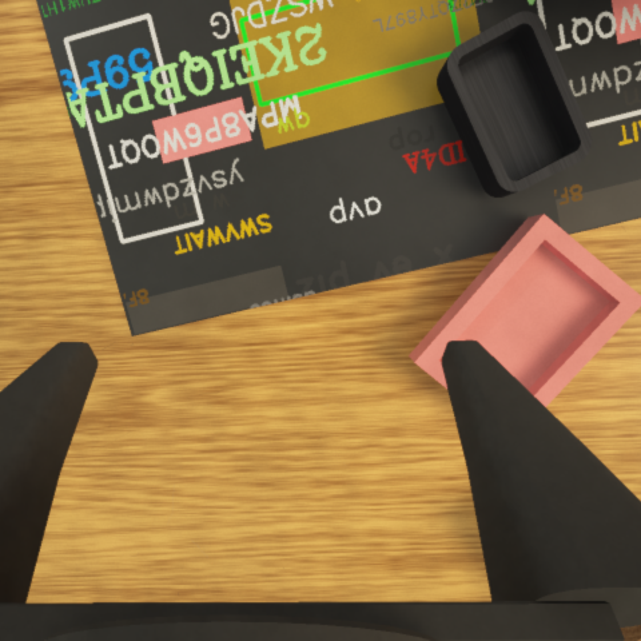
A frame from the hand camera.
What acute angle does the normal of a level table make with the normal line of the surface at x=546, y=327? 0 degrees
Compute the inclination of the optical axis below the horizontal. 83 degrees
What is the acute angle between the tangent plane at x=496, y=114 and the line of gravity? 90 degrees
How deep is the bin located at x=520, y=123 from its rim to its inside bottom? 15 millimeters
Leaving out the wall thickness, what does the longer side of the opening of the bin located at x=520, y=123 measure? 61 millimeters
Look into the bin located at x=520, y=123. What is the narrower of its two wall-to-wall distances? 35 millimeters
